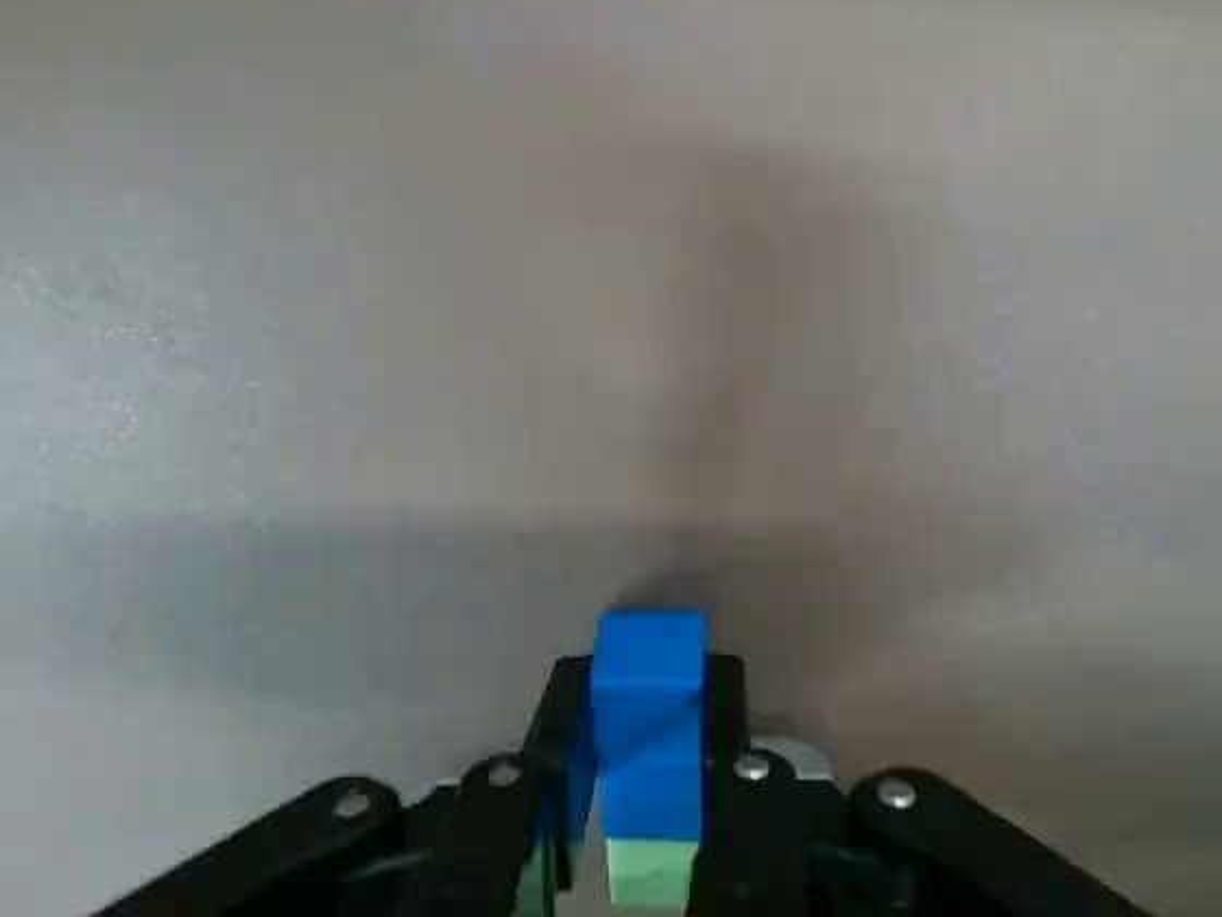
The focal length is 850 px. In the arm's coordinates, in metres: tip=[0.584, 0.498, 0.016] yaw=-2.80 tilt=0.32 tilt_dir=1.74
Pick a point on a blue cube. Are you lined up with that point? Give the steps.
Blue cube: pixel (649, 684)
Spot straight below the gripper: (654, 692)
Offset right in the picture ≈ 0.001 m
Offset up in the picture ≈ 0.015 m
Picture right, in the arm's axes = (cos(yaw), sin(yaw)) = (cos(-2.80), sin(-2.80)) = (-0.942, -0.335)
Picture up, in the arm's axes = (-sin(yaw), cos(yaw)) = (0.335, -0.942)
Move = offset right * picture right + offset up * picture up = 0.001 * (-0.942, -0.335) + 0.015 * (0.335, -0.942) = (0.004, -0.014) m
New position = tip + move = (0.584, 0.498) + (0.004, -0.014) = (0.588, 0.484) m
Length of the move = sqrt(0.004^2 + (-0.014)^2) = 0.015 m
Lined up (within 0.02 m)? 0.015 < 0.02, so yes
